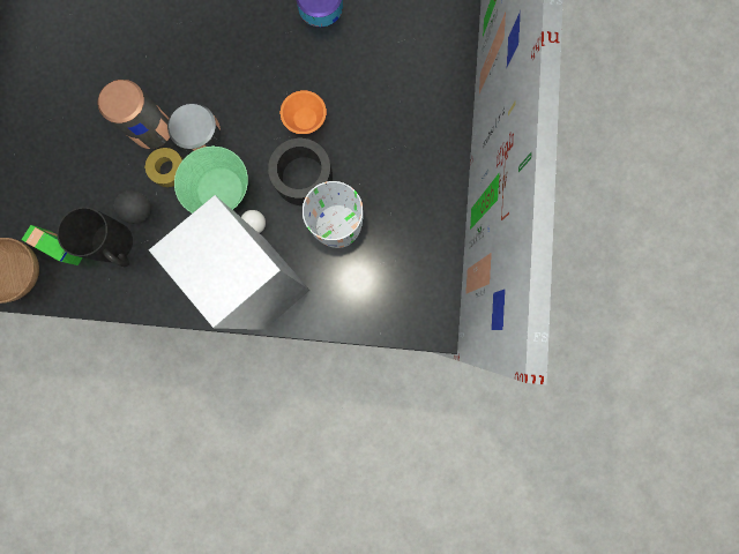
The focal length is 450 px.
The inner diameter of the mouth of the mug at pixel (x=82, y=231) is 0.076 meters.
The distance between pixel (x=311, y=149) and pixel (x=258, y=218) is 0.149 meters.
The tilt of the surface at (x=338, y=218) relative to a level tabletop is 0 degrees.
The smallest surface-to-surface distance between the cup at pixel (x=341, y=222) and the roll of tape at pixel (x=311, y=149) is 0.013 meters.
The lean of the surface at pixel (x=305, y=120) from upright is 90 degrees.
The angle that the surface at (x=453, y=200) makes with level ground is 0 degrees.
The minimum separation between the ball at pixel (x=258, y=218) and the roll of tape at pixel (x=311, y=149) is 0.047 meters.
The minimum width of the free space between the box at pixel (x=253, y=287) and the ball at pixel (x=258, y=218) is 0.006 meters.
